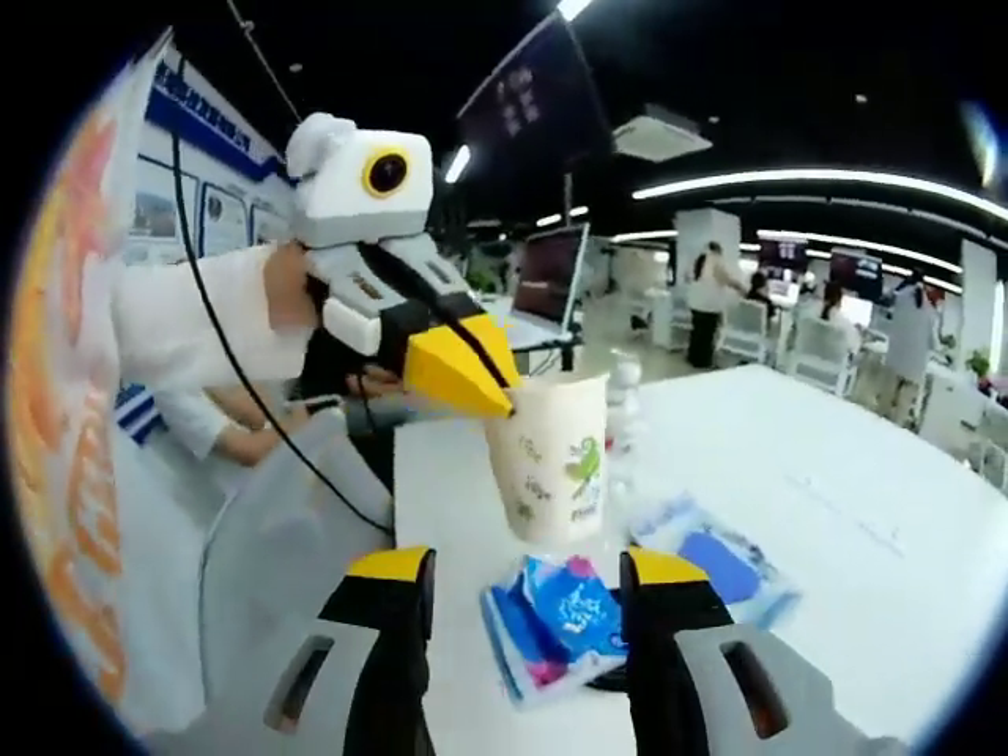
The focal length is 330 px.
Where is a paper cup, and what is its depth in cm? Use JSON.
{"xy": [547, 449], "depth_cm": 13.6}
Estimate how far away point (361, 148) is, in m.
0.114
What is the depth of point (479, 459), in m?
0.525
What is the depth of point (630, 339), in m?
4.293
